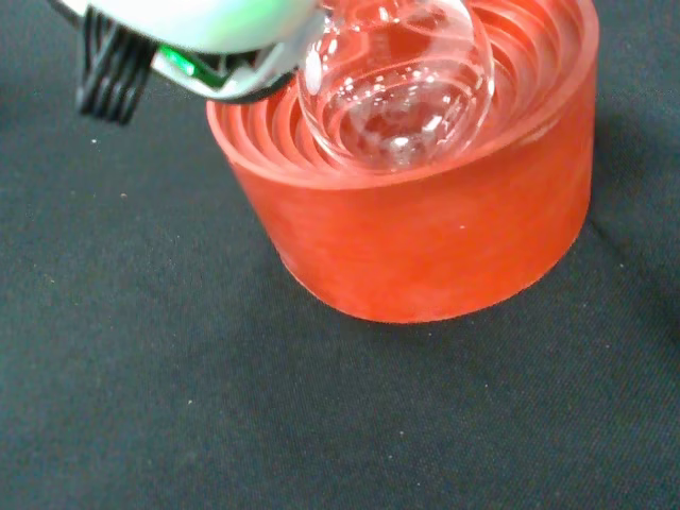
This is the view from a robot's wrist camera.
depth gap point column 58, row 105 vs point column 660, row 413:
14.8 cm
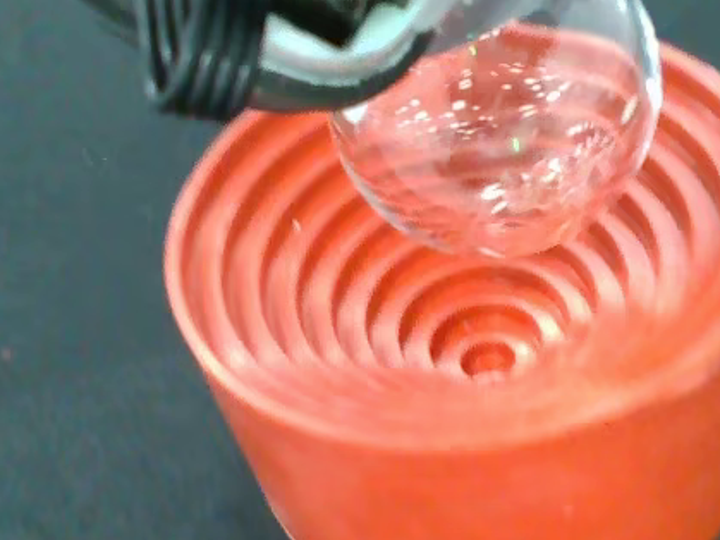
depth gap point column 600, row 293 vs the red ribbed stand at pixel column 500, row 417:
3.7 cm
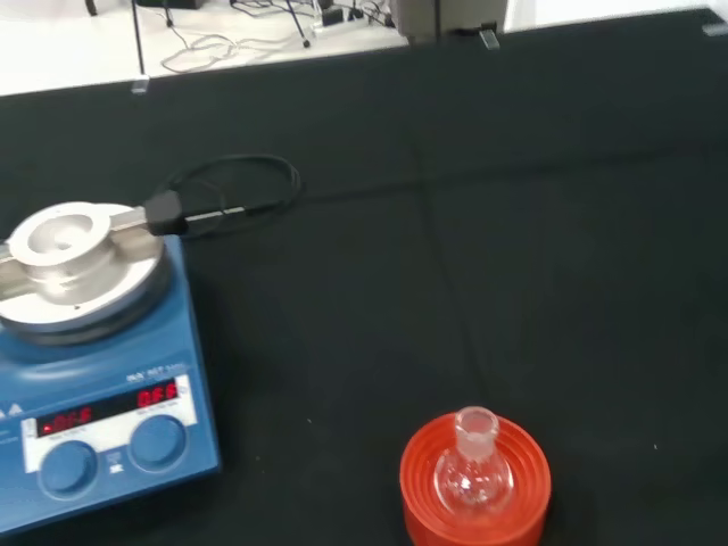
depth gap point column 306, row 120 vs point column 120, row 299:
33.8 cm
